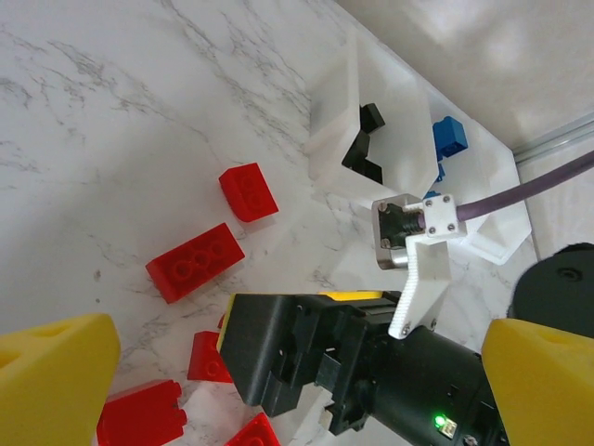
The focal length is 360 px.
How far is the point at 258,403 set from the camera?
181 mm

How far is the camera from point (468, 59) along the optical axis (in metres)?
0.646

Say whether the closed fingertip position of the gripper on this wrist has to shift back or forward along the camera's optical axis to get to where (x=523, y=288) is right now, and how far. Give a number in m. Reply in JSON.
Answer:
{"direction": "forward", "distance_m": 0.026}

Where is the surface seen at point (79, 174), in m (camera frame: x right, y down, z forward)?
(-0.150, -0.033, 0.250)

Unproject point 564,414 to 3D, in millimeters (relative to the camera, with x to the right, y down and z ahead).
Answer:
(53, 38, 71)

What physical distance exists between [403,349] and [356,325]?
0.031m

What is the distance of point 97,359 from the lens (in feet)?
0.279

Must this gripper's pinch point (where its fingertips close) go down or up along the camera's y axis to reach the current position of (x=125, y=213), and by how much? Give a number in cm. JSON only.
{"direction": "up", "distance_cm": 3.6}

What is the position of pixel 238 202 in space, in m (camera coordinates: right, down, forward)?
(-0.048, -0.016, 0.301)

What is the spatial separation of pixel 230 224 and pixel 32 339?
237 millimetres

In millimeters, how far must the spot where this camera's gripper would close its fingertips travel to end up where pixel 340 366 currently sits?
89

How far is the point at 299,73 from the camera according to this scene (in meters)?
0.438

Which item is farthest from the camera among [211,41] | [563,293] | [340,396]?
[211,41]

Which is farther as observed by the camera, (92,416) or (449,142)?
(449,142)

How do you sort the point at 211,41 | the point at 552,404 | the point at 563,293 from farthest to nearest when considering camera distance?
the point at 211,41 > the point at 563,293 > the point at 552,404

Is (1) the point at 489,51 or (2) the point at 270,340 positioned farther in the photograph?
(1) the point at 489,51

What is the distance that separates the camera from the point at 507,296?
1.909 ft

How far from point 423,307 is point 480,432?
59 mm

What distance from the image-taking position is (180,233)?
11.04 inches

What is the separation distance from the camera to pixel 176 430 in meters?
0.207

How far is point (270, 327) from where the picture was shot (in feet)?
0.578

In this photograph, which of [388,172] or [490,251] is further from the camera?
[490,251]

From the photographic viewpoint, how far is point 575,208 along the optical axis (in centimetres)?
73.2

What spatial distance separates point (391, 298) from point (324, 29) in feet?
1.337

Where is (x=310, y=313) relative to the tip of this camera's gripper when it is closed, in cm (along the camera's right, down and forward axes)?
(0.6, 1.4, 7.7)

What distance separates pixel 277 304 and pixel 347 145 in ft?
0.682

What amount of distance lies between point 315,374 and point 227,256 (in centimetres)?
12.4
